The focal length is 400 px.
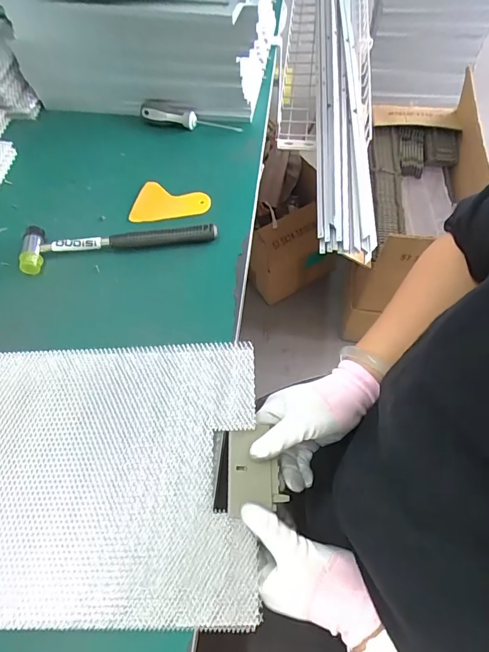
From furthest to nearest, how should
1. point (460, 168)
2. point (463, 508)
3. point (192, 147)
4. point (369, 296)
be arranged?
point (460, 168), point (369, 296), point (192, 147), point (463, 508)

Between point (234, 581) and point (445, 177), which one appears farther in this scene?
point (445, 177)

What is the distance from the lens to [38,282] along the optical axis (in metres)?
0.51

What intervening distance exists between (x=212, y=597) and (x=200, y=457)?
115 mm

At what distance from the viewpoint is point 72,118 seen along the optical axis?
0.64m

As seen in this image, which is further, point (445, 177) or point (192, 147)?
point (445, 177)

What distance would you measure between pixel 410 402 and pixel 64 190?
53.2 centimetres

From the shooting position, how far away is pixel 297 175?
123.7cm

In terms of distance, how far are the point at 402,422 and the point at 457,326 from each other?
7.6 cm

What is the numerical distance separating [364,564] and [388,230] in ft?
2.80

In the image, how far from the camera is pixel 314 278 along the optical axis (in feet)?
4.33

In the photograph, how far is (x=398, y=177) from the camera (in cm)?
108.0

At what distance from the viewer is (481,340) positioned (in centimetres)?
25.3

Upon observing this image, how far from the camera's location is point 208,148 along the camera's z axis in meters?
0.60

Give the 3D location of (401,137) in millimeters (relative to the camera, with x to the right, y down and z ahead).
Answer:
(415, -498, 1103)

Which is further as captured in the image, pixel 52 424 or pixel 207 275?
pixel 207 275

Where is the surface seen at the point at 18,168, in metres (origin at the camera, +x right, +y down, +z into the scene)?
(-0.329, -0.229, 0.593)

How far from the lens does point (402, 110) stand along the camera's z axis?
1134mm

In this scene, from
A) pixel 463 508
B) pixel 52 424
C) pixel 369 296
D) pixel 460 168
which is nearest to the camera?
pixel 463 508

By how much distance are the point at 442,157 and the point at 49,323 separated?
105.4 cm

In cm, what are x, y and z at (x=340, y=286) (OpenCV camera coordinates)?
(31.9, -13.2, 136.4)

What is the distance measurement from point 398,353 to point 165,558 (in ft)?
0.93

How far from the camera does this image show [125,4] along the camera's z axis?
0.48 metres
